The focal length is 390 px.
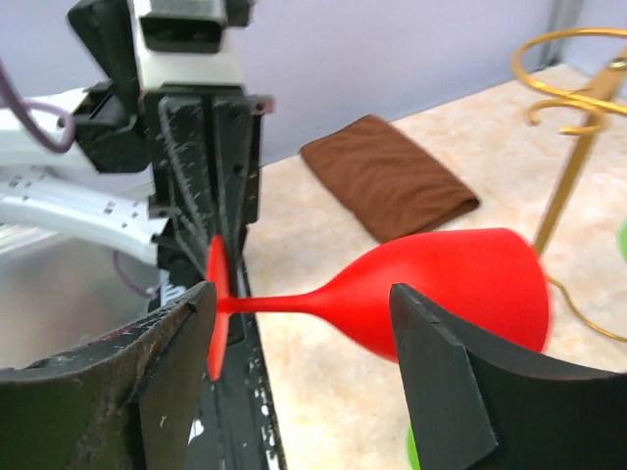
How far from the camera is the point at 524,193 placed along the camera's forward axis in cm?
57.2

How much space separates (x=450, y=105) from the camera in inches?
29.23

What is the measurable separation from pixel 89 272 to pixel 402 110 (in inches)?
26.51

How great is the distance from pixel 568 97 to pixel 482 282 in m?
0.10

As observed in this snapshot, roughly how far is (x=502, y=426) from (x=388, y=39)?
29.29 inches

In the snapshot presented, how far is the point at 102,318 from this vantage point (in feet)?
1.90

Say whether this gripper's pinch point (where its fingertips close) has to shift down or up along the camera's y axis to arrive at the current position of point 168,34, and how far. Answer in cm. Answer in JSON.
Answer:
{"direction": "up", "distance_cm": 12.5}

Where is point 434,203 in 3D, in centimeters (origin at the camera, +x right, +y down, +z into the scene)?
(18.2, -5.3, 57.7)

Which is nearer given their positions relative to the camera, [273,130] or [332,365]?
[332,365]

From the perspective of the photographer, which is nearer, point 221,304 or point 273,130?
point 221,304

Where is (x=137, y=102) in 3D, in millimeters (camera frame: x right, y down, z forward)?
(-136, -105, 295)

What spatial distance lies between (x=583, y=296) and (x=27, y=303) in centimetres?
81.9

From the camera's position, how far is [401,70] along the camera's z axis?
741 mm

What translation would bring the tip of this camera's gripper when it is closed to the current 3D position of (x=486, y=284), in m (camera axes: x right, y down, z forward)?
(0.088, 0.002, 0.037)

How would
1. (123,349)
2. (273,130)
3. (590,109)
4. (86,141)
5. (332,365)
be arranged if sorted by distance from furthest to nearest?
(273,130)
(332,365)
(86,141)
(590,109)
(123,349)

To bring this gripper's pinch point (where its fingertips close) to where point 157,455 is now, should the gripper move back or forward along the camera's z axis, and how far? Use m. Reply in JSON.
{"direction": "back", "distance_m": 0.058}

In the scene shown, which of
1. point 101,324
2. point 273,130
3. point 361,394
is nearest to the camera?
point 361,394

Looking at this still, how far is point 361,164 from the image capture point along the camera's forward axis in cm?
66.3

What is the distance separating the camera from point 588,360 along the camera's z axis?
0.41 metres

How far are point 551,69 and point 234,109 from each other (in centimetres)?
78.6

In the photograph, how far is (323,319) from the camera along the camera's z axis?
0.20m

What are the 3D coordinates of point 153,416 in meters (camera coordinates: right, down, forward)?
(-0.037, 0.042, 0.089)

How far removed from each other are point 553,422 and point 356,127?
718mm

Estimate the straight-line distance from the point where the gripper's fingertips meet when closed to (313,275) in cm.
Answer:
41.1

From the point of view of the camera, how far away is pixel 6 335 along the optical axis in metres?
0.60

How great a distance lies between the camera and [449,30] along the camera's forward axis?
709mm

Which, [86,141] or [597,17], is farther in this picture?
[597,17]
